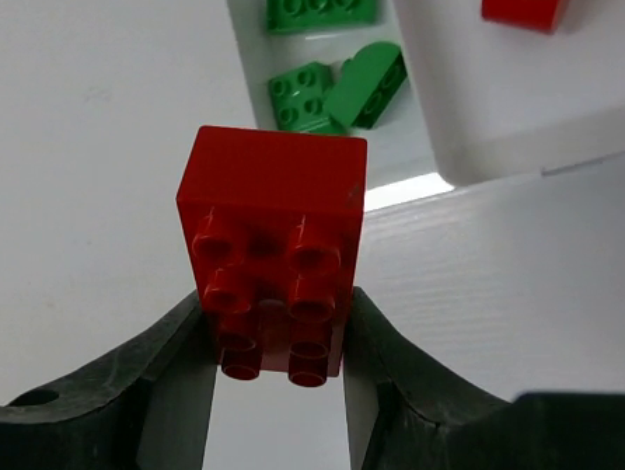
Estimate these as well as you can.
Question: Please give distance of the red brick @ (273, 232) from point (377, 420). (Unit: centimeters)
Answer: About 3.5 cm.

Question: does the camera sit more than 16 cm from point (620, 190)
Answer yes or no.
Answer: Yes.

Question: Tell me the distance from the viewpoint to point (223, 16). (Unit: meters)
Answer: About 0.346 m.

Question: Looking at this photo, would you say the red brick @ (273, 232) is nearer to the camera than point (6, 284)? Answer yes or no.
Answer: Yes.

